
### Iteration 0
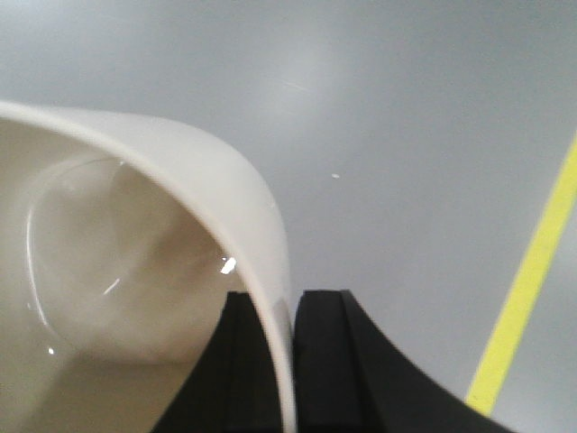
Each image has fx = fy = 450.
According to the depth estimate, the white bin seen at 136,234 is 0.17 meters from the camera.
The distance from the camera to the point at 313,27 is 1.52 meters.
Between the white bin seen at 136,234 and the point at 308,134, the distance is 1.18 meters.
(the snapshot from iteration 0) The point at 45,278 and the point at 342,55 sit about 1.40 meters from each other.

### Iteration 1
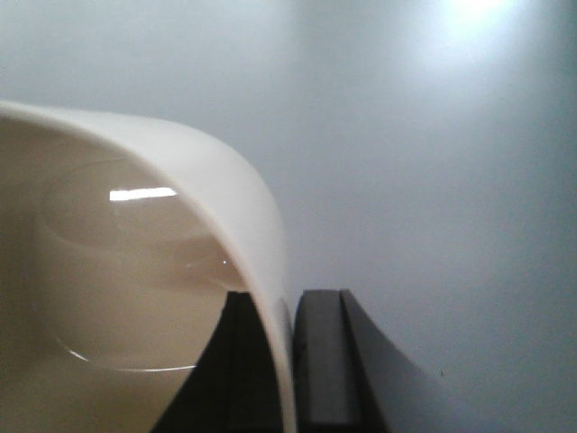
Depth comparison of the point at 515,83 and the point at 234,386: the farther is the point at 515,83.
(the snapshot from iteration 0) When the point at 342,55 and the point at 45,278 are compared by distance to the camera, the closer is the point at 45,278.
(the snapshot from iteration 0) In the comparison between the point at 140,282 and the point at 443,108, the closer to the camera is the point at 140,282.
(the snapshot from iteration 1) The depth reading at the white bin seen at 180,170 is 0.21 meters.
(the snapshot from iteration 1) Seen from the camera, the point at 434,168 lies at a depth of 1.23 meters.
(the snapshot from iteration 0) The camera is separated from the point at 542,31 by 1.36 meters.
